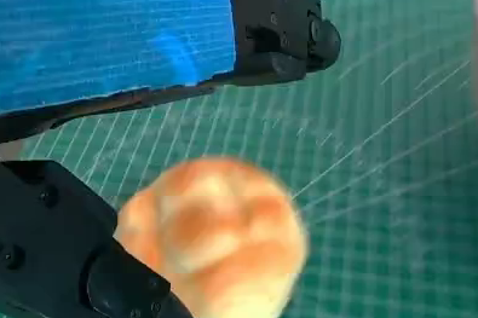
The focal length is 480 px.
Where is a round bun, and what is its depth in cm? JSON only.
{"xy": [212, 248], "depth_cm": 16.7}
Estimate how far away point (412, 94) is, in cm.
26.0
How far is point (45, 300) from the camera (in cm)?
8.0
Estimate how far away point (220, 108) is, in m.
0.27
